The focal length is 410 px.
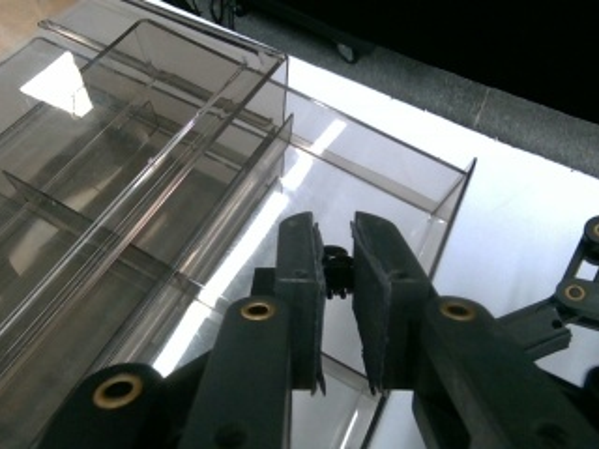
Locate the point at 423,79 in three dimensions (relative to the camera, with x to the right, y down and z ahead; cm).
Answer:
(34.6, -40.4, 113.4)

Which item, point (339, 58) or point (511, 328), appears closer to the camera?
point (511, 328)

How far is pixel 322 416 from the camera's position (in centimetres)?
18.1

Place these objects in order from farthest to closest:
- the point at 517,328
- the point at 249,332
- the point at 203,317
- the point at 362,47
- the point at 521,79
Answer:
the point at 362,47, the point at 521,79, the point at 203,317, the point at 517,328, the point at 249,332

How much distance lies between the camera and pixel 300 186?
0.781 feet

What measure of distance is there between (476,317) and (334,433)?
0.436 feet

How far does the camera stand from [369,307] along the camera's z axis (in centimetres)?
8.4

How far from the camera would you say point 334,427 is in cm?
17.9

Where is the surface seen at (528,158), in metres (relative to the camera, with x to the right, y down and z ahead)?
(0.144, -0.042, 0.257)

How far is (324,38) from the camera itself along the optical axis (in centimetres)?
119.6

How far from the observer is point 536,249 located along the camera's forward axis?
0.229 m

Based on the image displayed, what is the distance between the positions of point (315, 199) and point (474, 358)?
0.178 m

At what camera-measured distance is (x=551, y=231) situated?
235mm

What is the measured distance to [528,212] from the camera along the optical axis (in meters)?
0.239

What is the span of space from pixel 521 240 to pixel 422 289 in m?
0.186

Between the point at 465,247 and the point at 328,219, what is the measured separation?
0.077 metres

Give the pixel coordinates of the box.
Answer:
(128, 141)

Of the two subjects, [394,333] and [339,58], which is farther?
[339,58]
